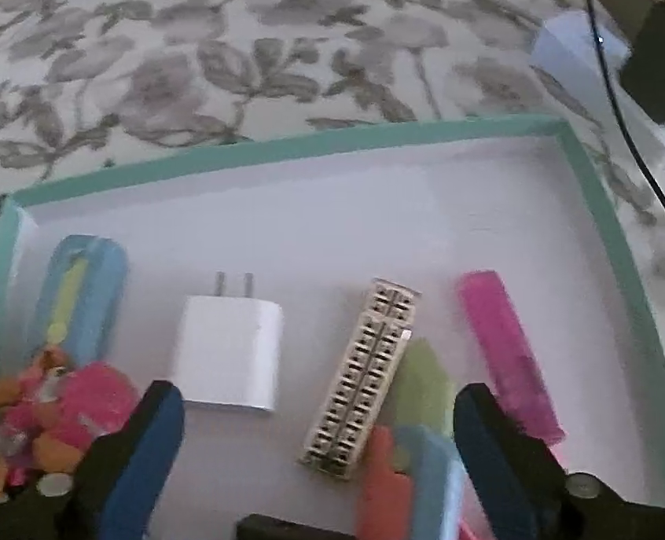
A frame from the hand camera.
If you measured from the camera, would the blue case at column 86, row 288 or the white power block at column 579, row 44 be closer? Use a full sentence.
Answer: Comparing how far the blue case at column 86, row 288 and the white power block at column 579, row 44 are from the camera, the nearer is the blue case.
Farther one, the pink dog toy at column 53, row 414 or the pink marker at column 508, row 350? Use a full sentence.
Answer: Measured from the camera, the farther of the pink dog toy at column 53, row 414 and the pink marker at column 508, row 350 is the pink marker.
Of the teal-rimmed white tray at column 604, row 210 and the white charger at column 234, row 350, which one is farther from the camera? Use a full sentence.
Answer: Ranking the white charger at column 234, row 350 and the teal-rimmed white tray at column 604, row 210 by depth, the farther comes out as the teal-rimmed white tray.
